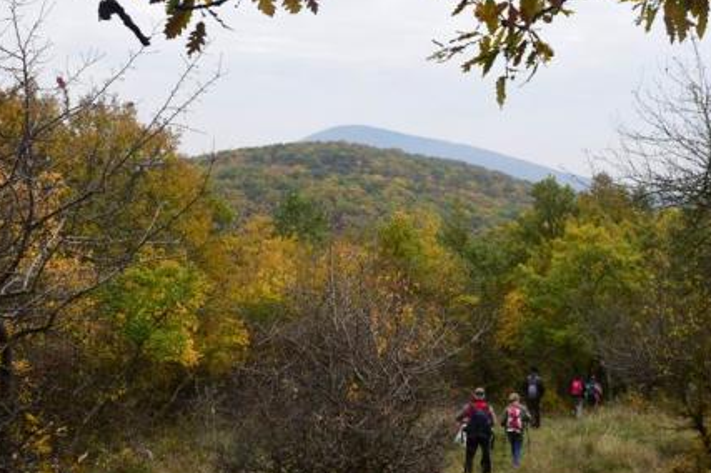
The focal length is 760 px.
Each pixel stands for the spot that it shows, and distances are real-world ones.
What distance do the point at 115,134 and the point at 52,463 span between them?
8.43 feet

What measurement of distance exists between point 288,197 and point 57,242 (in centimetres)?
4442

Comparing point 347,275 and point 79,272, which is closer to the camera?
point 347,275

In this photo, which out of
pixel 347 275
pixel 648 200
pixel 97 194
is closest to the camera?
pixel 97 194

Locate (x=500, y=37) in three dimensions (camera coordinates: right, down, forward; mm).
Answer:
(398, -547, 2032)

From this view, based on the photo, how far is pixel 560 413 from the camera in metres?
30.3

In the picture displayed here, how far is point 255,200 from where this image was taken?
7718 centimetres

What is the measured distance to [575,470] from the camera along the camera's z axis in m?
12.9

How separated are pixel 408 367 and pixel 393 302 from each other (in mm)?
1890

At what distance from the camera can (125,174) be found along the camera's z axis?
5777 millimetres

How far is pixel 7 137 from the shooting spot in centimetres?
542

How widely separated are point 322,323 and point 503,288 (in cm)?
3741

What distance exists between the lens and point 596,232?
34.0 meters

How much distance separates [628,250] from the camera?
33382mm

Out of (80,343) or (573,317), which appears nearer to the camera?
(80,343)

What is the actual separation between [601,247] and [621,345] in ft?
73.9

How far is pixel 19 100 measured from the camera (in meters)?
6.25

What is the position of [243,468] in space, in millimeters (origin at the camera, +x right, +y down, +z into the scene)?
(-950, 2025, 7066)

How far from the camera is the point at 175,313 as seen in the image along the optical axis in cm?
2148

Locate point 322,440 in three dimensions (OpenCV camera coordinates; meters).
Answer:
(-0.26, 1.75, 6.84)

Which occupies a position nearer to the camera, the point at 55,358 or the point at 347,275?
the point at 55,358

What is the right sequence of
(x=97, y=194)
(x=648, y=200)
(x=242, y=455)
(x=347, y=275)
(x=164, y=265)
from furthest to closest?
(x=164, y=265), (x=648, y=200), (x=347, y=275), (x=242, y=455), (x=97, y=194)

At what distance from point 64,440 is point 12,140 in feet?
8.00
